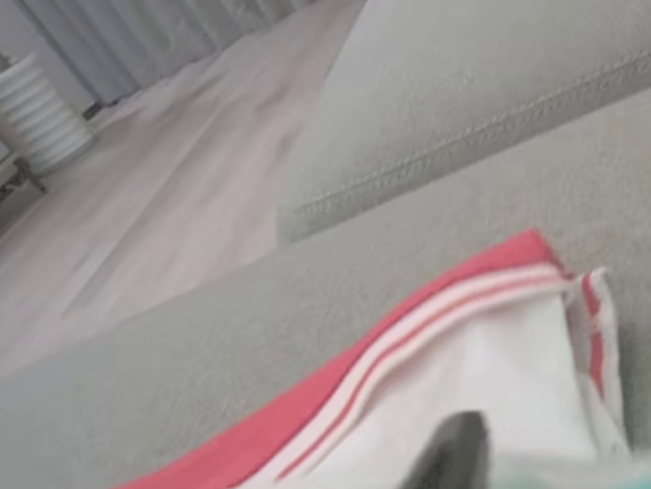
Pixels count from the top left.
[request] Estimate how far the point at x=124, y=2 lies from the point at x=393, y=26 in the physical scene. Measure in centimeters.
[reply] I get 334.4 centimeters.
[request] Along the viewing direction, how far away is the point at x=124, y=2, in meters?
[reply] Close to 3.891 meters.
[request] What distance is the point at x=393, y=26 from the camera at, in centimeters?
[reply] Its depth is about 75.2 centimeters.
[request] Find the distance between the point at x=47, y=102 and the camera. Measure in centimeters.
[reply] Depth: 336.4 centimeters.
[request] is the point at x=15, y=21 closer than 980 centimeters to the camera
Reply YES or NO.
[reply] YES
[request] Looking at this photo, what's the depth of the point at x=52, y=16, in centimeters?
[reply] 400.5 centimeters or so.
